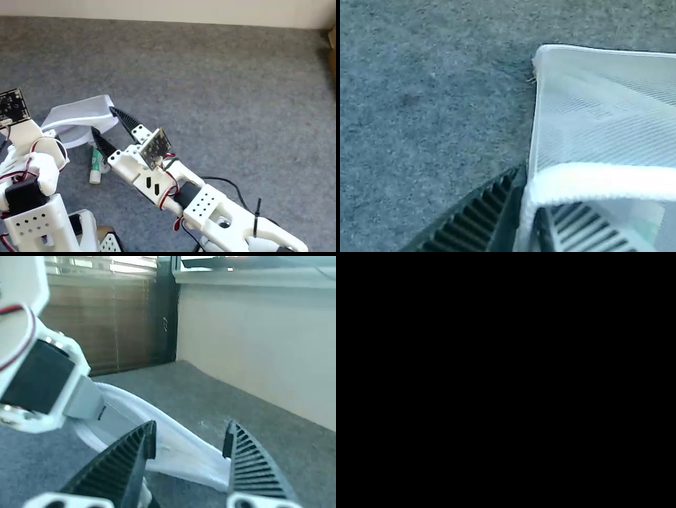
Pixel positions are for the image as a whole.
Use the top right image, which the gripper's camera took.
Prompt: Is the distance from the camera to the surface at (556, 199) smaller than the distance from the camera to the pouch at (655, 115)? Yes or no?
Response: yes

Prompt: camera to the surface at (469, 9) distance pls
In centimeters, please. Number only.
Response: 31.6

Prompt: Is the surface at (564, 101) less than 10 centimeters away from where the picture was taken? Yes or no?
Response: no

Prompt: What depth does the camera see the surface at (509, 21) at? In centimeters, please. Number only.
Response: 30.8

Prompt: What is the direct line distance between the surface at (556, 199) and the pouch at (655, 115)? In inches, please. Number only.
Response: 6.4

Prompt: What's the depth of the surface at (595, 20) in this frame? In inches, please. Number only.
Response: 11.8

